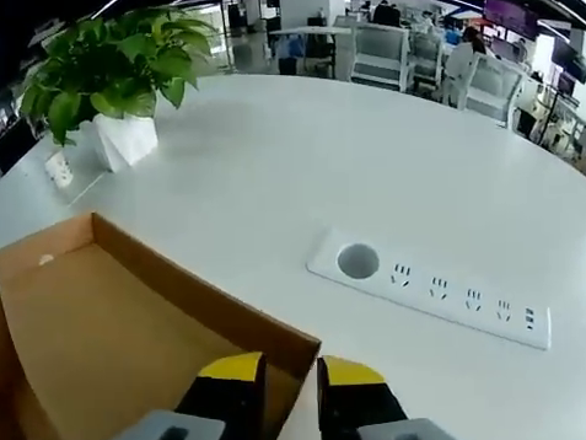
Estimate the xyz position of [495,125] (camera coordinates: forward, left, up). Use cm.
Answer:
(51.4, -54.8, 26.7)

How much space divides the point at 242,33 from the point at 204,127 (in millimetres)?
5630

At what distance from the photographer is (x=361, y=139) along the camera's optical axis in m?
0.42

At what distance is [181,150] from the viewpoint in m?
0.43

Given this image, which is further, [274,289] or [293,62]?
[293,62]

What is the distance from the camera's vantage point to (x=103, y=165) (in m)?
0.43

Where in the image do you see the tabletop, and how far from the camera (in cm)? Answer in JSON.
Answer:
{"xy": [378, 175], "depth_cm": 34.7}

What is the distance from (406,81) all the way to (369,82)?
0.31m

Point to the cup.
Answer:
(60, 170)

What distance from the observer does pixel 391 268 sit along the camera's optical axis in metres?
0.24

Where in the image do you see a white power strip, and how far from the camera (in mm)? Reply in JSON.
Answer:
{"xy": [434, 286], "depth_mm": 222}

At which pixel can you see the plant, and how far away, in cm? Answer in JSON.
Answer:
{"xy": [114, 71], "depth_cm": 28.4}

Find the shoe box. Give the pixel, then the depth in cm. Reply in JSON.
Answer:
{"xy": [97, 348], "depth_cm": 15.8}

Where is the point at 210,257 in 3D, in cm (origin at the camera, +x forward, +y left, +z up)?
(26.3, 8.7, -3.9)

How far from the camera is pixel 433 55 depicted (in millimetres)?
1895

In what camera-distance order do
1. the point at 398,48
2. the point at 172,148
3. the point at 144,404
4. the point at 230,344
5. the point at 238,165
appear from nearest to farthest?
1. the point at 144,404
2. the point at 230,344
3. the point at 238,165
4. the point at 172,148
5. the point at 398,48

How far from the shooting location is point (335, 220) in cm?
29.1

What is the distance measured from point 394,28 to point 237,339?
2.16 metres

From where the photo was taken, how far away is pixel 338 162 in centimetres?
37.2

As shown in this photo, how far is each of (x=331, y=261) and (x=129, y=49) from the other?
35.8 cm

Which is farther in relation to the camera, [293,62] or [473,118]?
[293,62]

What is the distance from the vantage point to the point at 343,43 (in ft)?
7.59
